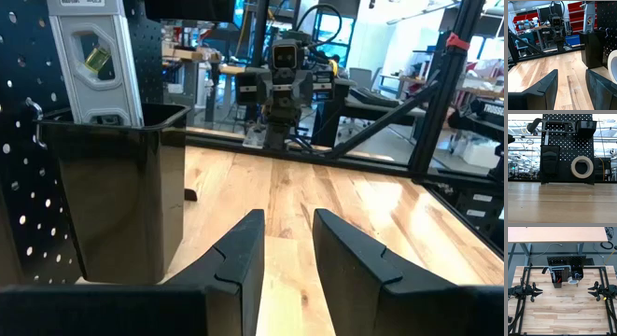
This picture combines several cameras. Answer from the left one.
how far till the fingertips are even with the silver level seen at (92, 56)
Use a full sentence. In the gripper's forward direction, the gap from the tips to the silver level seen at (92, 56) measures 12.0 cm.
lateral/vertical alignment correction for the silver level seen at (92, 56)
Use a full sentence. Depth aside, aligning with the silver level seen at (92, 56) needs a move of 12.8 cm left and 5.9 cm up.
